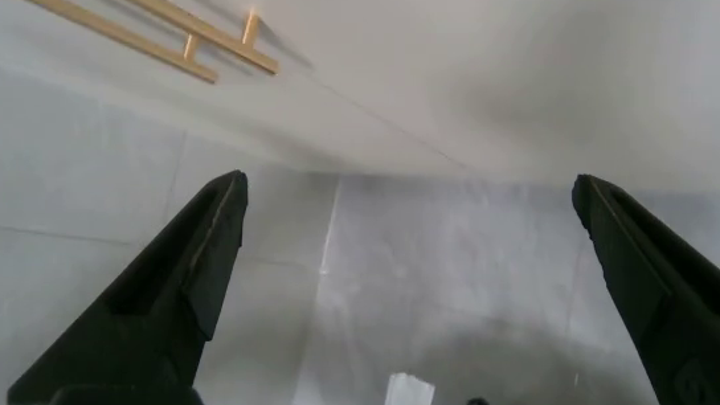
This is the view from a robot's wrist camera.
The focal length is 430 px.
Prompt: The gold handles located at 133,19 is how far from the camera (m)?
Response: 0.325

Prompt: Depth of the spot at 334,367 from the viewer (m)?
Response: 0.944

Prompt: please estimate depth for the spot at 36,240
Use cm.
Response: 63.2

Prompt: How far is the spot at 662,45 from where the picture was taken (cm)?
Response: 22.8

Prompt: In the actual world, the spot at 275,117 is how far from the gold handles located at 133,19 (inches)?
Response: 8.6

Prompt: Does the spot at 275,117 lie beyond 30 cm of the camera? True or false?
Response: true

